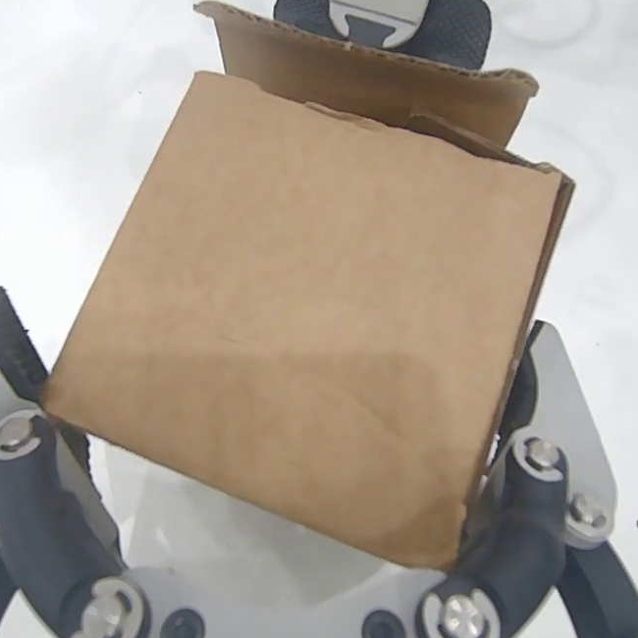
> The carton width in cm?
about 8.7 centimeters
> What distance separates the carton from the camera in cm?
about 9.5 centimeters
